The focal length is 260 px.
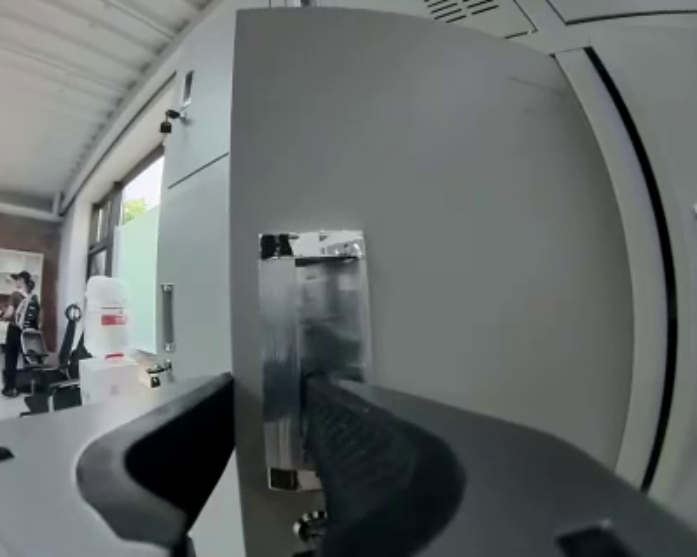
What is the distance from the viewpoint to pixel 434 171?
12.4 cm

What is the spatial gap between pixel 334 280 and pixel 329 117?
0.077 m

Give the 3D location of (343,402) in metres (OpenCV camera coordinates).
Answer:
(0.000, 0.042, 0.089)

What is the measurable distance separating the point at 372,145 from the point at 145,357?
95.27 inches

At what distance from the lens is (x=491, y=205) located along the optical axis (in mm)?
131

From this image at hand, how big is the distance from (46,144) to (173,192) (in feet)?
10.290

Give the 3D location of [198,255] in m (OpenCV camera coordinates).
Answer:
(-0.205, -0.028, 0.323)

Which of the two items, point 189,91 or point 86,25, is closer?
point 189,91

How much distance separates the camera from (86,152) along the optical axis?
1739 millimetres

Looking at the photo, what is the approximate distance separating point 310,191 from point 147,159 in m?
2.636

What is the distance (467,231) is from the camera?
12.6 cm

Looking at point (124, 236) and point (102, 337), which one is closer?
point (102, 337)

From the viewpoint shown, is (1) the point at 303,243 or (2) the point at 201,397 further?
(1) the point at 303,243

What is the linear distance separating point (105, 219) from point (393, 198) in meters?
3.637

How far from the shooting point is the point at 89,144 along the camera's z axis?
163.9 cm

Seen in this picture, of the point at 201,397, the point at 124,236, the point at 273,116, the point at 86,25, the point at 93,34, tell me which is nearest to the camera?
the point at 201,397

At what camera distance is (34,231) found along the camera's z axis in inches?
79.13

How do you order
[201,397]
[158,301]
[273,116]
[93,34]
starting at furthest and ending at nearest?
[93,34]
[158,301]
[273,116]
[201,397]

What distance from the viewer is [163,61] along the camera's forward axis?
1048 millimetres

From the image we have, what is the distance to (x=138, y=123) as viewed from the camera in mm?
1340

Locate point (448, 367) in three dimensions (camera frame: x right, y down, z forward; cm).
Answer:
(4.6, 4.1, 12.3)

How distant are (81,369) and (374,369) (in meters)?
1.750

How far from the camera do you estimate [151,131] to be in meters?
1.481
